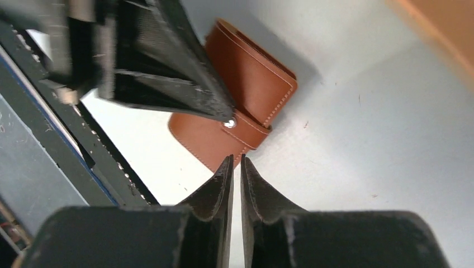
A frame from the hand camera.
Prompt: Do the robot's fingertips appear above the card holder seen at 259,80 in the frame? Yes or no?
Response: no

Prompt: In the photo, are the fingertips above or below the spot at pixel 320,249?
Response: above

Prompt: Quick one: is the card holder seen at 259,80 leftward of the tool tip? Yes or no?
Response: no

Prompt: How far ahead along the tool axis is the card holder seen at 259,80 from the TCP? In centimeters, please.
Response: 5.2 centimeters

